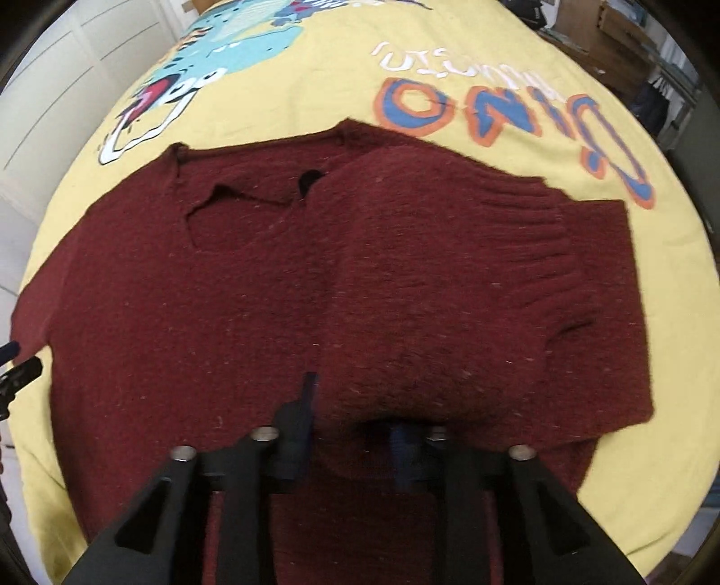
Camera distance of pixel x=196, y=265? Estimated at 16.7 centimeters.
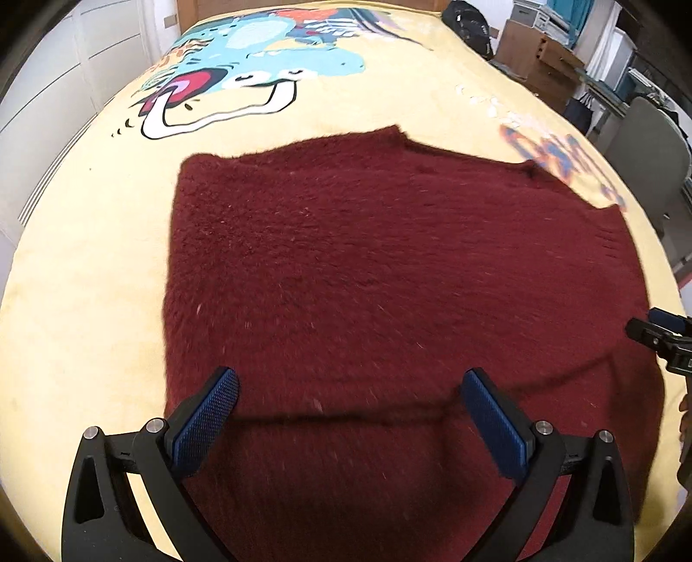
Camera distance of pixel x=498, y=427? Estimated at 8.1 centimeters.
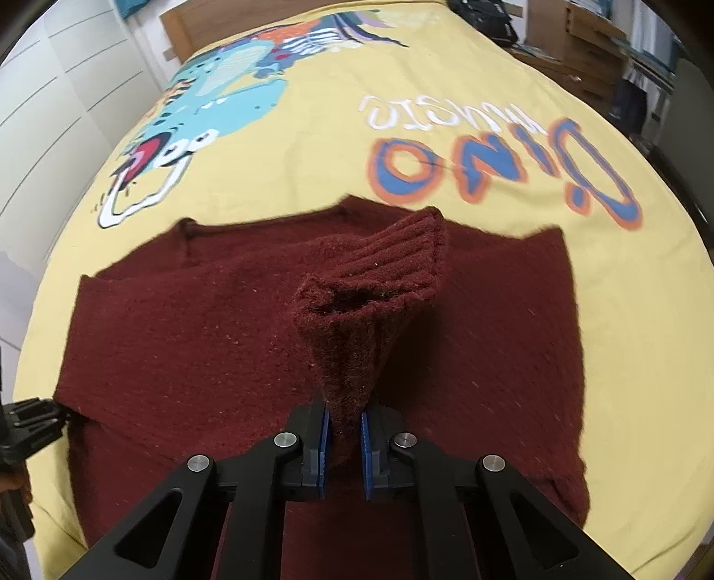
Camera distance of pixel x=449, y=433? Estimated at 14.0 centimeters.
